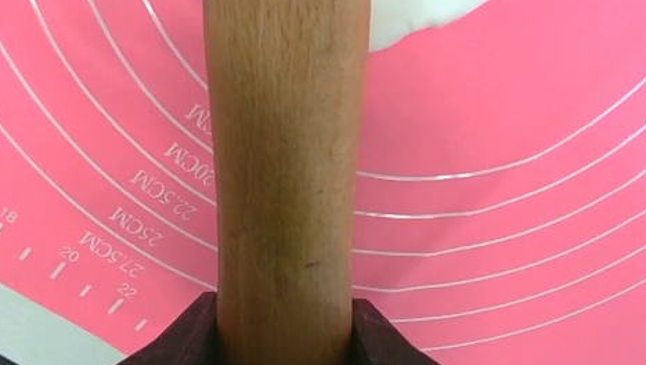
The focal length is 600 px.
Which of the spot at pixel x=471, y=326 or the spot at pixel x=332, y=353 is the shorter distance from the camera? the spot at pixel x=332, y=353
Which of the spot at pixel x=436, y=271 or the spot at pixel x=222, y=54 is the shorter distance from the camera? the spot at pixel x=222, y=54
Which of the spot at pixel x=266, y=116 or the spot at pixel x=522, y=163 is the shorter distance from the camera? the spot at pixel x=266, y=116
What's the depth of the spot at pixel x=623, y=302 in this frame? 19.0 cm
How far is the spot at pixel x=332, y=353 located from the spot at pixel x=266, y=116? 4.9 cm
